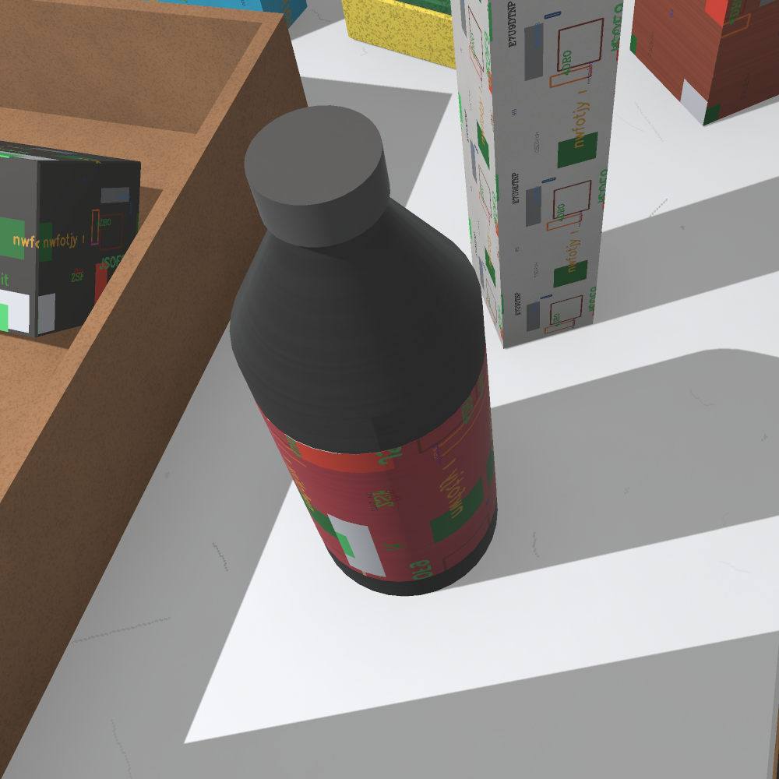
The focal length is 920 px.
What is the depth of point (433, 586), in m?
0.324
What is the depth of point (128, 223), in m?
0.394
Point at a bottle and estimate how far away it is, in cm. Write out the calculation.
Location: (367, 357)
Opposite edges: (236, 361), (484, 340)
Span in the image = √((484 − 236)² + (361 − 340)²) = 249 px
Real span ≈ 6.4 cm
Depth = focal length × real span / span in the image = 920 × 6.4 / 249 = 23.6 cm
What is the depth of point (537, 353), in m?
0.377
